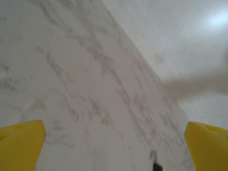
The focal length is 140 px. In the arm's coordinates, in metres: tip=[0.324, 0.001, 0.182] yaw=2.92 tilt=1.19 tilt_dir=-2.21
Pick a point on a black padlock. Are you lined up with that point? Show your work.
Black padlock: pixel (156, 165)
Going straight down, the gripper lands at: (30, 144)
Error right in the picture ≈ 0.332 m
Error up in the picture ≈ -0.030 m
Picture right, in the arm's axes = (cos(yaw), sin(yaw)) = (cos(2.92), sin(2.92)) = (-0.976, 0.220)
Picture up, in the arm's axes = (-sin(yaw), cos(yaw)) = (-0.220, -0.976)
Move = error right * picture right + error up * picture up = 0.332 * (-0.976, 0.220) + (-0.030) * (-0.220, -0.976) = (-0.317, 0.102) m
Target = tip + move = (0.324, 0.001) + (-0.317, 0.102) = (0.007, 0.103) m
Length of the move = sqrt((-0.317)^2 + 0.102^2) = 0.333 m
Lined up (within 0.02 m)? 0.333 >= 0.02, so no
